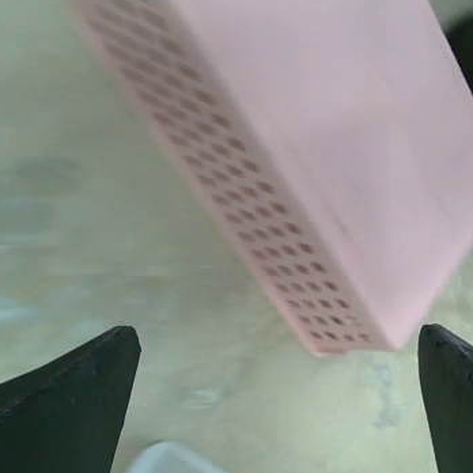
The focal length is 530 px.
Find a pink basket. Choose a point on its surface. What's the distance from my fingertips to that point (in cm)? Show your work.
Where the fingertips would meet: pixel (276, 337), depth ≈ 14.8 cm
Pink basket: pixel (276, 46), depth ≈ 28.3 cm
Ahead = object depth - fingertip depth = 28.3 - 14.8 = 13.5 cm
Right of the fingertips ≈ -0.8 cm
Down from the fingertips ≈ -13.3 cm
Straight-line distance = √(ahead² + right² + down²) = √(13.5² + (-0.8)² + (-13.3)²) = 19.0 cm
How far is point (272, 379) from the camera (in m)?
0.37
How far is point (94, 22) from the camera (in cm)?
29.7
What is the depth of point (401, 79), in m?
0.34
